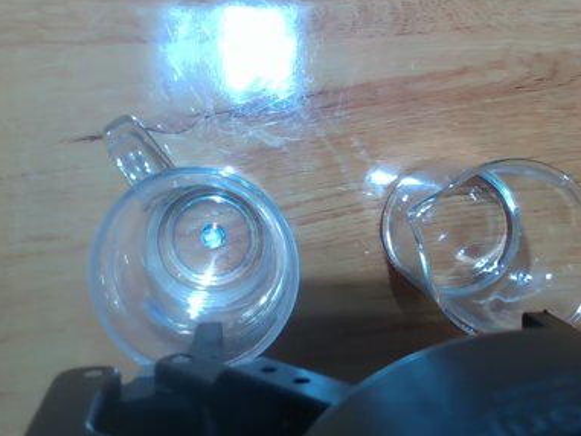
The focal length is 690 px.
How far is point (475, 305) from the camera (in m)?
0.426
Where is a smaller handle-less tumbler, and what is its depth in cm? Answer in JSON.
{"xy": [490, 227], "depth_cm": 42.4}
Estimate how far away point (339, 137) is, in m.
0.425
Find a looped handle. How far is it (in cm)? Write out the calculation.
Pixel: (141, 159)
Edge pixels: (112, 122), (151, 174)
Size in pixels = sqrt((151 - 112)^2 + (174 - 122)^2) = 65 px
True size: about 4.1 cm
Distance from the camera = focal length * true size / size in pixels = 690 * 4.1 / 65 = 43.5 cm
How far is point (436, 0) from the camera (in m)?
0.423
